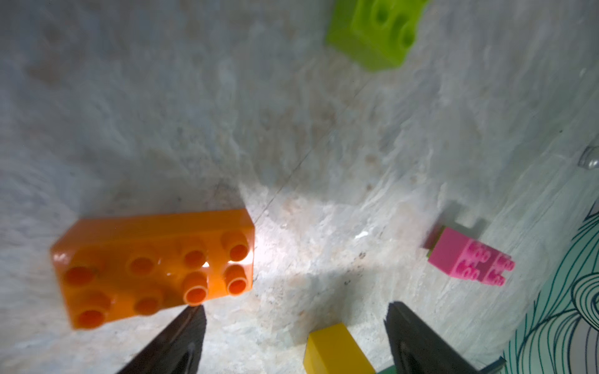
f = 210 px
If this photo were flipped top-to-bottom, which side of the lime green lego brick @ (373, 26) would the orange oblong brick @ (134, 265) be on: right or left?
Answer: left
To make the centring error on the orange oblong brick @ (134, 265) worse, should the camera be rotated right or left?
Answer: right
